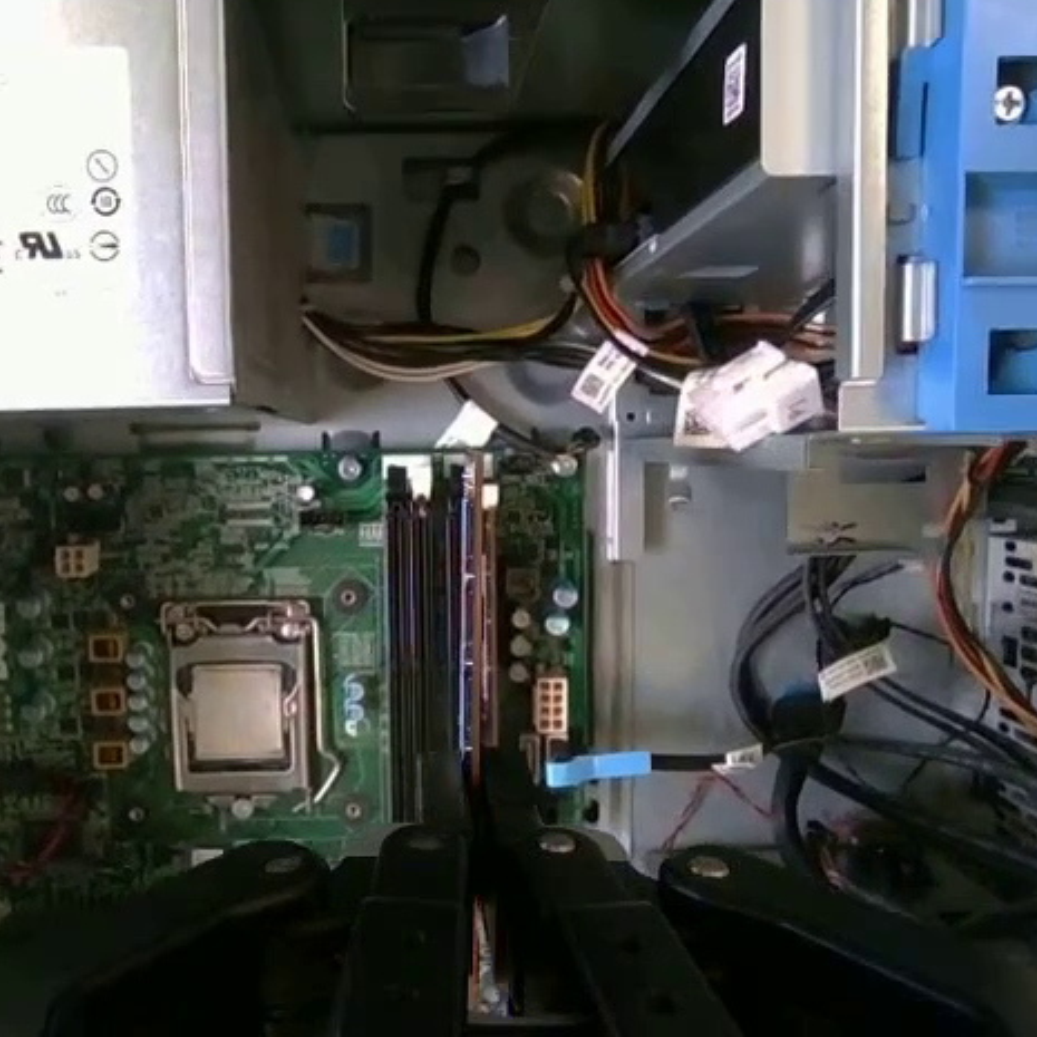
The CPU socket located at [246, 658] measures 0.05 m across.
